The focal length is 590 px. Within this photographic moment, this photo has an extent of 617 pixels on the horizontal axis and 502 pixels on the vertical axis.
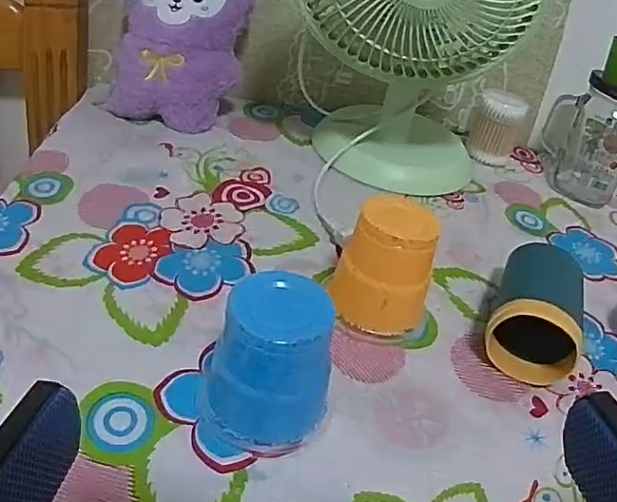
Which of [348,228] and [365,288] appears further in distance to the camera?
[348,228]

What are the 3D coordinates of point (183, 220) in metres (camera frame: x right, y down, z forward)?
(-0.101, -0.024, 0.467)

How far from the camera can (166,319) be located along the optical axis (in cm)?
37.4

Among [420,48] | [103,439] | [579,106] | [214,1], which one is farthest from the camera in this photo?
[579,106]

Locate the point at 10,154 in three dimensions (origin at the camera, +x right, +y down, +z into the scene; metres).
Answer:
(-0.403, -0.126, 0.711)

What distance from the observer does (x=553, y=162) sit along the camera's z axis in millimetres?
637

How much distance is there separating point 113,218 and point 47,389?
1.205 ft

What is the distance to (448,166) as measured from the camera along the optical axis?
583 mm

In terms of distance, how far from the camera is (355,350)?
380mm

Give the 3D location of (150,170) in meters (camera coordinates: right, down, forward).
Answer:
(-0.144, -0.072, 0.516)

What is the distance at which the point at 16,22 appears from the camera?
0.57 meters

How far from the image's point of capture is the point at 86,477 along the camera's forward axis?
0.886ft

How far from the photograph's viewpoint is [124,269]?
405 millimetres

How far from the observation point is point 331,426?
0.33 meters

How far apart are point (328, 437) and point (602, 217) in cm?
44.4

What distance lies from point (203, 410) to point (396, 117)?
37.7cm

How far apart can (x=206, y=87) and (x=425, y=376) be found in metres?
0.36

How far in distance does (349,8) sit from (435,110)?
0.29m

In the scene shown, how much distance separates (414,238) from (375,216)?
28 mm

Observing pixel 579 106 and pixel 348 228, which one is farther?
pixel 579 106

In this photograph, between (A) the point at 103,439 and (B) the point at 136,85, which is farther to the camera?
(B) the point at 136,85

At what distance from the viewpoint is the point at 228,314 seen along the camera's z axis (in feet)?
0.91

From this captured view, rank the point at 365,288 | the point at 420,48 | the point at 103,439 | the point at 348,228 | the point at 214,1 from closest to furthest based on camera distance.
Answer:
the point at 103,439
the point at 365,288
the point at 420,48
the point at 348,228
the point at 214,1
